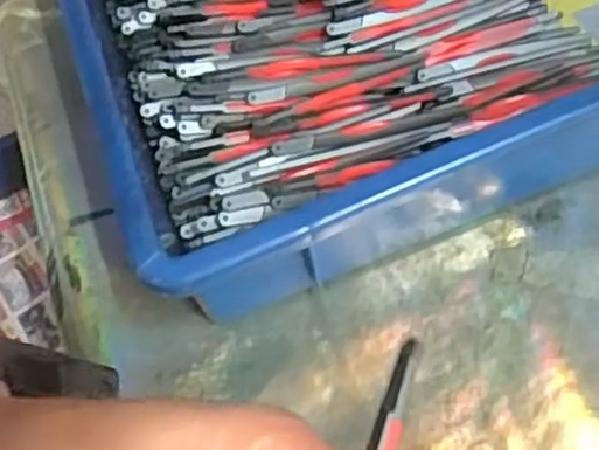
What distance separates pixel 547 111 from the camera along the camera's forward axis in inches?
12.98

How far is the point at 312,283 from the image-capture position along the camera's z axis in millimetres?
386

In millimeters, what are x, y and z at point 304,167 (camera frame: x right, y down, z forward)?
(3, -26, 361)

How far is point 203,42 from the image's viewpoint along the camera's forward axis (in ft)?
1.354

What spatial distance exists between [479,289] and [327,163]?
9.3cm

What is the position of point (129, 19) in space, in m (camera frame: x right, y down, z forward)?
(-0.092, -0.113, 0.447)

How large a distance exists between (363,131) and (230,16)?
0.347 feet

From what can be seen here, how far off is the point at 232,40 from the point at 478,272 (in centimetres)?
17.2

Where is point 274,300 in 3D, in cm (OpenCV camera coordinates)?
(-1.0, 3.6, 39.1)

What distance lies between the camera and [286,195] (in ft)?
1.151

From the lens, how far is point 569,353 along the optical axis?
34.8 cm

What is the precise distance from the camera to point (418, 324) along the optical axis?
1.210 feet

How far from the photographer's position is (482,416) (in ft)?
1.116

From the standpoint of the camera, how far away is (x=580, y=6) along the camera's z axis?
0.454 m

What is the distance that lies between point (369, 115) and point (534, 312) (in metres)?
0.121

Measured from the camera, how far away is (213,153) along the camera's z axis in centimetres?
37.4

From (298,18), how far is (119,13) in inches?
3.97
